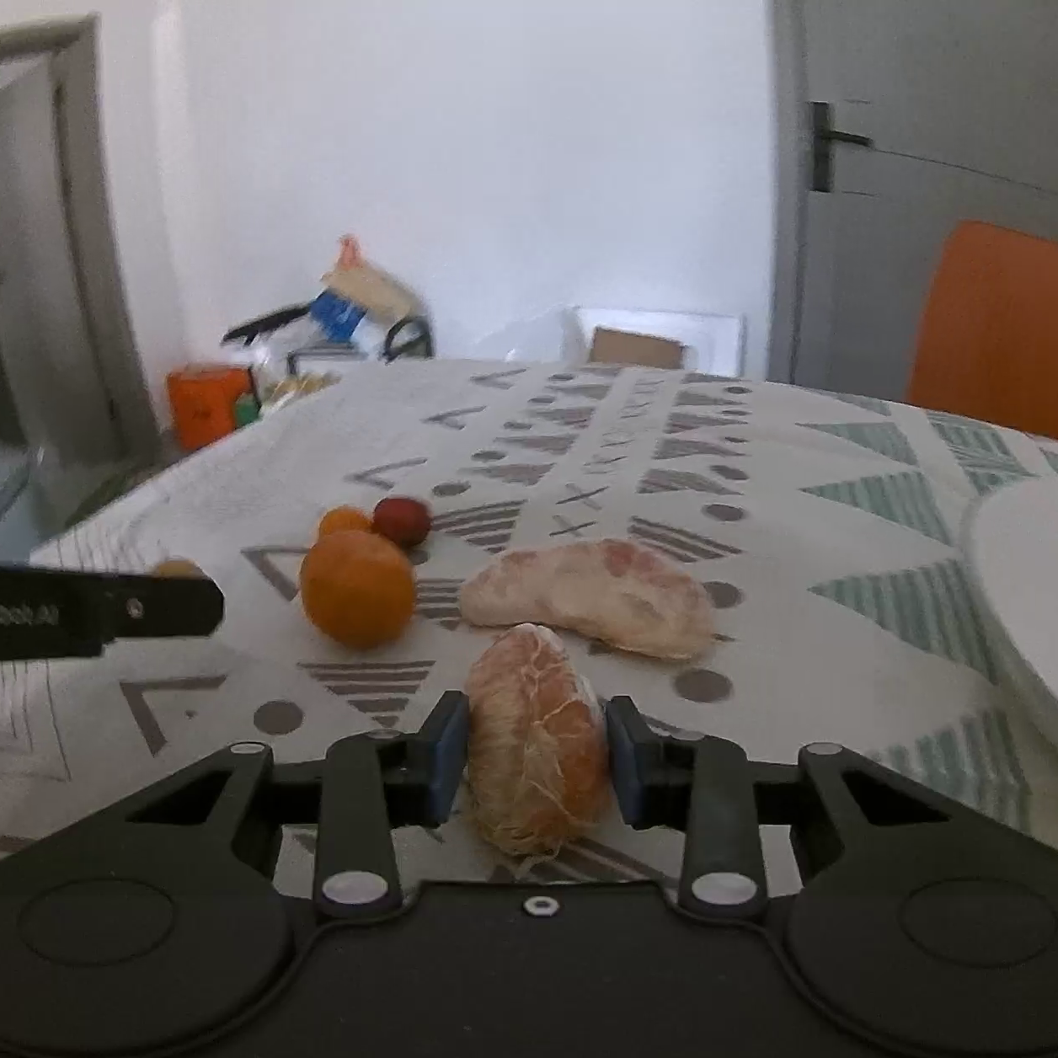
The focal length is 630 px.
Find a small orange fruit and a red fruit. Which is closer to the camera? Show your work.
Small orange fruit: at (356, 587), depth ~ 20.1 cm
Red fruit: at (398, 519), depth ~ 25.7 cm
Depths: 20.1 < 25.7
Closer to the camera: small orange fruit
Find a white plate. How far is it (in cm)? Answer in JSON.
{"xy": [1044, 545], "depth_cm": 20.0}
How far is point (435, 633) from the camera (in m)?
0.219
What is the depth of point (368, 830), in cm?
6.7
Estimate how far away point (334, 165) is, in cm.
164.9
